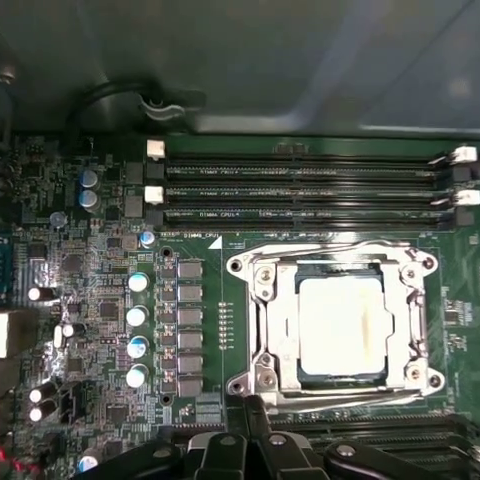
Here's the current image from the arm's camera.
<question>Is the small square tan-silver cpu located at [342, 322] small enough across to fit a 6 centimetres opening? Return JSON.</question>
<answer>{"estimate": true}</answer>
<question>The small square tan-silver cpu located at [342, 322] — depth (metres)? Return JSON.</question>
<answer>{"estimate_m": 0.178}</answer>
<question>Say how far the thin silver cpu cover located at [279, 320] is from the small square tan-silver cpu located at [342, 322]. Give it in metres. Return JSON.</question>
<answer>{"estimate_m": 0.028}</answer>
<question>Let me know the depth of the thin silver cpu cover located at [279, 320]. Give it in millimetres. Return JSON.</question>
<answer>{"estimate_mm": 178}</answer>
